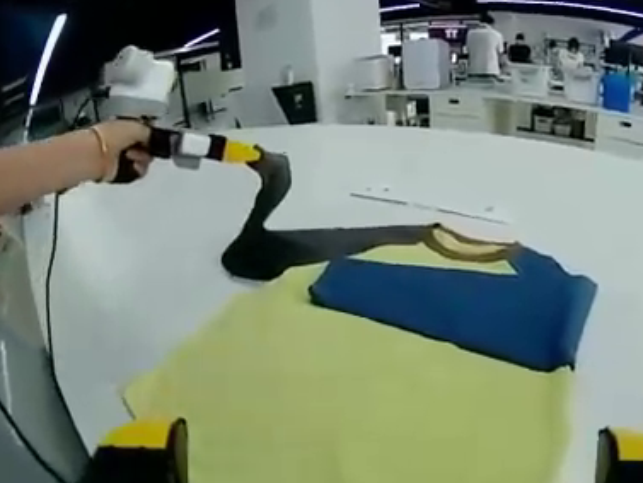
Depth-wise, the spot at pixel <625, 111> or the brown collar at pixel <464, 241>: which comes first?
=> brown collar at pixel <464, 241>
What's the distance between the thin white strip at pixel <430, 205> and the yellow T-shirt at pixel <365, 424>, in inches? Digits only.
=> 16.2
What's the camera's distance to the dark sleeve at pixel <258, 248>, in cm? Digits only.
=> 53.0
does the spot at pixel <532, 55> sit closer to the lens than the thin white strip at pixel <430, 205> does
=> no
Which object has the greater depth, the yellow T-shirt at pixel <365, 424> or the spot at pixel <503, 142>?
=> spot at pixel <503, 142>
